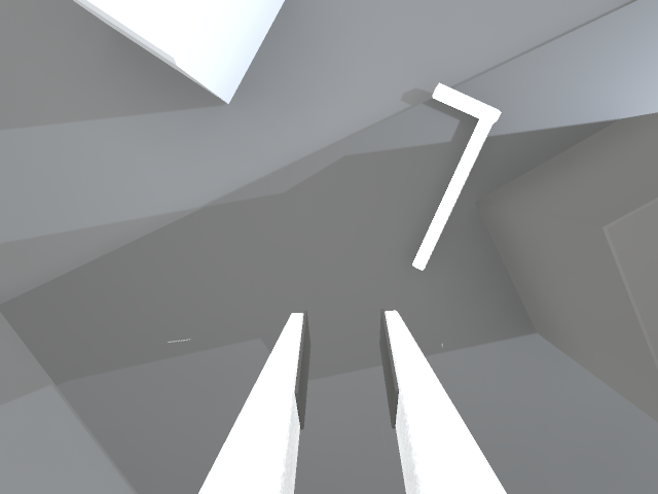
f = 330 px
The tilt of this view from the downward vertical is 13 degrees.
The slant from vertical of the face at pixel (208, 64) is 0 degrees.
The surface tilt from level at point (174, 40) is 0 degrees.
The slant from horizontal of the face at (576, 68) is 0 degrees.
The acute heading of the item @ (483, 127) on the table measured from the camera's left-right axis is 69 degrees.
